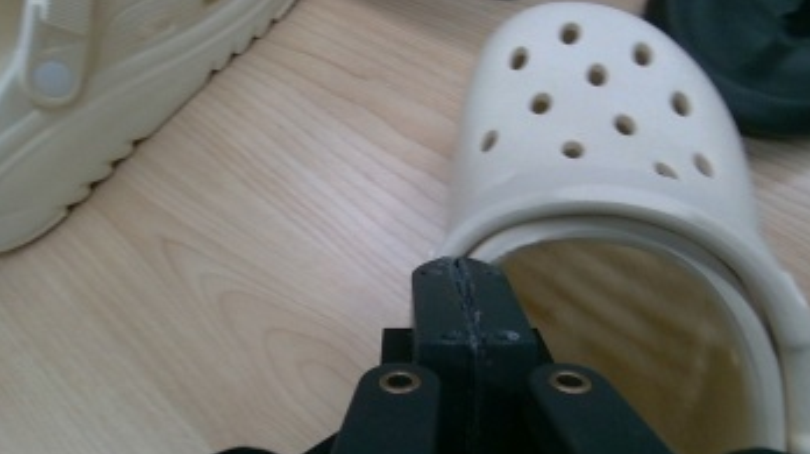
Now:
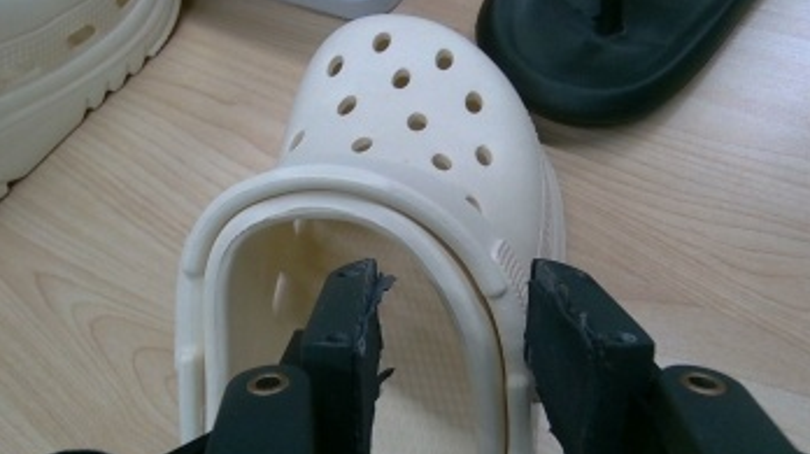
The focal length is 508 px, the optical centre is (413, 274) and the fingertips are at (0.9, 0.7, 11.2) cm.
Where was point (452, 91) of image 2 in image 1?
[656, 91]
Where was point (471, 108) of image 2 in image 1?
[679, 110]
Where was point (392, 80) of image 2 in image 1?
[587, 76]
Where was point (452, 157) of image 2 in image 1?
[674, 166]
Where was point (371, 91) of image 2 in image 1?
[565, 89]
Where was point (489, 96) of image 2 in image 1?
[697, 98]
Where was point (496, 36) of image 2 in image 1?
[671, 30]
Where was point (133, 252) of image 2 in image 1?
[262, 227]
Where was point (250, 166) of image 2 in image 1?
[385, 147]
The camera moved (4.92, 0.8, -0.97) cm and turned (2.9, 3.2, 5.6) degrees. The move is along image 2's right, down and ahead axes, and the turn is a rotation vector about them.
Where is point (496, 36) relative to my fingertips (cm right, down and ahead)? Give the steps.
In image 1: (671, 30)
Lens distortion: small
Without the rotation = (671, 30) rotated by (-2.9, -3.2, -5.6) degrees = (608, 45)
Parallax in x = 608 − 496 = 112 px
Pixels from centre = 608 − 413 = 195 px
Depth = (focal length × move right − pixels from centre × move ahead) ÷ parallax = (508 × 4.92 − 195 × (-0.97)) ÷ 112 = (2499.36 − (-189.15)) ÷ 112 = 2688.51 ÷ 112 = 24.0 cm
Right of the camera = (x − centre x) × depth ÷ focal length = (496 − 413) × 24.0 ÷ 508 = 3.9 cm
Down from the camera = (y − centre y) × depth ÷ focal length = (36 − 274) × 24.0 ÷ 508 = -11.2 cm
Offset = (right, down, depth) − fingertips = (3.9, -11.2, 24.0) − (0.9, 0.7, 11.2) = (3.0, -11.9, 12.8) cm
Between the fingers? no
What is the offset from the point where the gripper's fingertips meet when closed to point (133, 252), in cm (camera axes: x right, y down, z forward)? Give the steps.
In image 1: (262, 227)
Lens distortion: small
Without the rotation = (262, 227) rotated by (-2.9, -3.2, -5.6) degrees = (228, 269)
Parallax in x = 228 − 133 = 95 px
Pixels from centre = 228 − 413 = -185 px
Depth = (focal length × move right − pixels from centre × move ahead) ÷ parallax = (508 × 4.92 − (-185) × (-0.97)) ÷ 95 = (2499.36 − 179.45) ÷ 95 = 2319.91 ÷ 95 = 24.4 cm
Right of the camera = (x − centre x) × depth ÷ focal length = (133 − 413) × 24.4 ÷ 508 = -13.4 cm
Down from the camera = (y − centre y) × depth ÷ focal length = (252 − 274) × 24.4 ÷ 508 = -1.1 cm
Offset = (right, down, depth) − fingertips = (-13.4, -1.1, 24.4) − (0.9, 0.7, 11.2) = (-14.3, -1.8, 13.2) cm
Between the fingers? no
